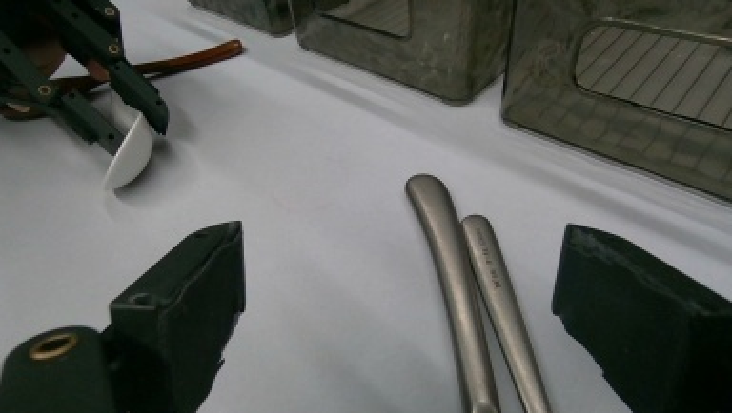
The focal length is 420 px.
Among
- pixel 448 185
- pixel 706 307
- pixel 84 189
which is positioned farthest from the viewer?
pixel 84 189

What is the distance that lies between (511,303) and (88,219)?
8.16 inches

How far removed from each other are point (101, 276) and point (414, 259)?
0.459 feet

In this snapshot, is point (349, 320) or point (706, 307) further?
point (349, 320)

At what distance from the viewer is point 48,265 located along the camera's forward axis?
0.192 meters

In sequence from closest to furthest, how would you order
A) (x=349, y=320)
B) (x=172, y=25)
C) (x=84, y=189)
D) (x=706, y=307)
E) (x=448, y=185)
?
(x=706, y=307) < (x=349, y=320) < (x=448, y=185) < (x=84, y=189) < (x=172, y=25)

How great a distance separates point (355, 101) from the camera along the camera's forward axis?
0.251 meters

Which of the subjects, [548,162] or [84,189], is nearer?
[548,162]

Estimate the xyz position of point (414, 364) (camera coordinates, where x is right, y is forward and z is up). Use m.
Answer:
(0.016, 0.139, -0.053)

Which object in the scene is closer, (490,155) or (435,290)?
(435,290)

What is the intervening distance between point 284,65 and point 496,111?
0.502 ft

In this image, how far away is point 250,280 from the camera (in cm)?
17.2

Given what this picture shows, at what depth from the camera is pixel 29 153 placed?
0.261 metres

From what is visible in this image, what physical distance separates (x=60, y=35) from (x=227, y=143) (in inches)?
4.57

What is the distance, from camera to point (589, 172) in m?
0.188

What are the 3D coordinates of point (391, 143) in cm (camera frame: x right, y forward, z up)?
(1.3, 22.0, 3.3)

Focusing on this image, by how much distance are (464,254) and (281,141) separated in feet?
0.411

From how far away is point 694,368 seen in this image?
0.205 ft

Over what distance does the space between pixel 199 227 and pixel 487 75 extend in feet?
0.578

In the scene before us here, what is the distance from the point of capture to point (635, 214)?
0.553 feet

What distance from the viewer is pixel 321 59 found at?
0.293 m

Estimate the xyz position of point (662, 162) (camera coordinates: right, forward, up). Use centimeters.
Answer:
(12.4, 17.5, 1.8)

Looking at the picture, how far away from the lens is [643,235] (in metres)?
0.162
